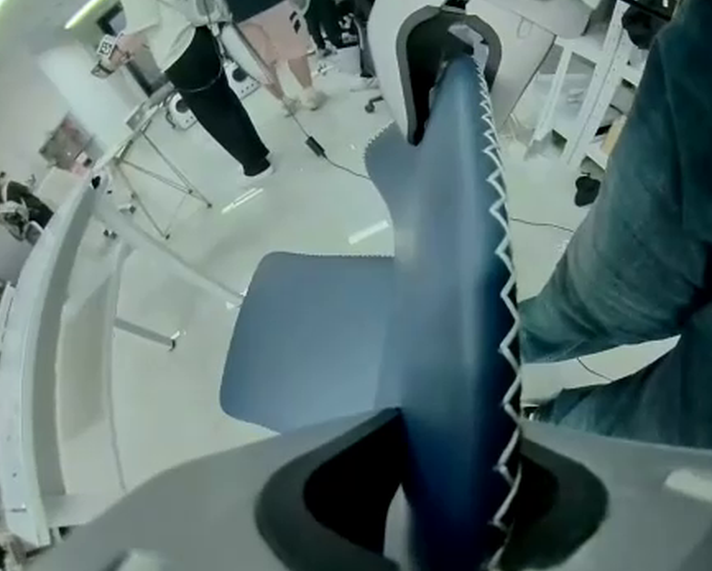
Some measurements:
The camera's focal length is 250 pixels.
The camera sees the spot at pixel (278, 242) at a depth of 1217 mm.
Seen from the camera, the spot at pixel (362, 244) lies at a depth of 1066 mm.
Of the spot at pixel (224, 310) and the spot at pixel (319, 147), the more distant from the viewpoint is the spot at pixel (319, 147).
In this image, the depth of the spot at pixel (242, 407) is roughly 478 mm.
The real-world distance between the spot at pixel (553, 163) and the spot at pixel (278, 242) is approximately 1454 mm.
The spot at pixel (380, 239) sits 1047 mm from the camera.
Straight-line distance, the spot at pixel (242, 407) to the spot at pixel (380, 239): 795 mm.
